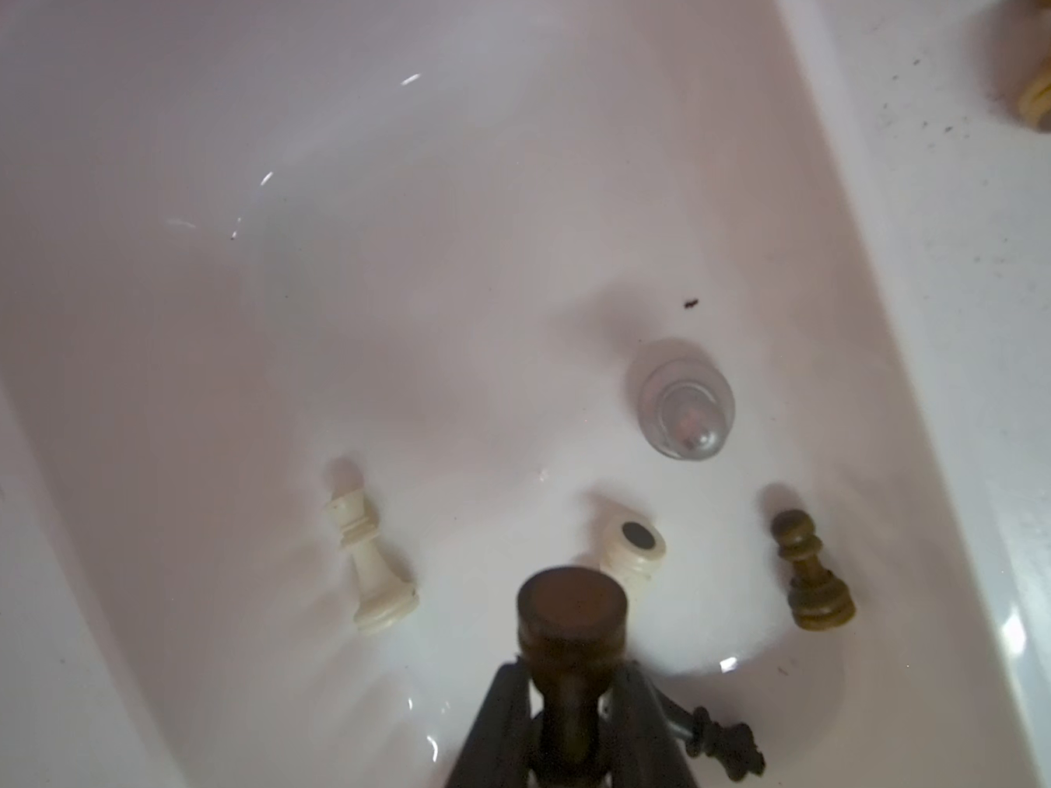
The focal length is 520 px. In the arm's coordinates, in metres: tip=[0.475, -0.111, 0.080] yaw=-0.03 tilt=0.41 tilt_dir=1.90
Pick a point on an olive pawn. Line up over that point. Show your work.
Olive pawn: at (811, 578)
Going straight down, the gripper lands at: (565, 694)
Gap right in the picture ≈ 0.059 m
Gap up in the picture ≈ 0.002 m
Picture right, in the arm's axes = (cos(yaw), sin(yaw)) = (cos(-0.03), sin(-0.03)) = (1.000, -0.030)
Picture up, in the arm's axes = (-sin(yaw), cos(yaw)) = (0.030, 1.000)
Move = gap right × picture right + gap up × picture up = 0.059 × (1.000, -0.030) + 0.002 × (0.030, 1.000) = (0.059, 0.000) m
Target = tip + move = (0.475, -0.111) + (0.059, 0.000) = (0.534, -0.111) m
Length of the move = √(0.059² + 0.000²) = 0.059 m
Lined up already (within 0.02 m)? 0.059 ≥ 0.02, so no
